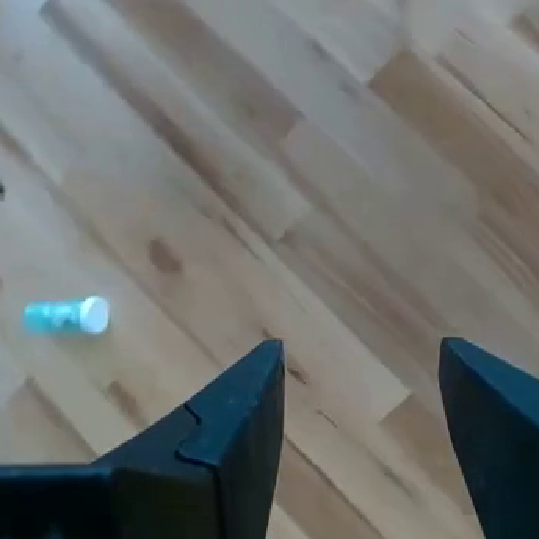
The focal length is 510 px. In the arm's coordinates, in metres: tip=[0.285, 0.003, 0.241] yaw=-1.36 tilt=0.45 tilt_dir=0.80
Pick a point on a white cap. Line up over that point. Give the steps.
White cap: at (94, 309)
Spot straight below the gripper: (432, 301)
Offset right in the picture ≈ -0.253 m
Offset up in the picture ≈ -0.008 m
Picture right, in the arm's axes = (cos(yaw), sin(yaw)) = (cos(-1.36), sin(-1.36)) = (0.209, -0.978)
Picture up, in the arm's axes = (-sin(yaw), cos(yaw)) = (0.978, 0.209)
Move = offset right × picture right + offset up × picture up = -0.253 × (0.209, -0.978) + (-0.008) × (0.978, 0.209) = (-0.061, 0.246) m
Goal = tip + move = (0.285, 0.003) + (-0.061, 0.246) = (0.224, 0.249) m
Length of the move = √((-0.061)² + 0.246²) = 0.253 m
Lined up before moving (within 0.02 m)? 0.253 ≥ 0.02, so no
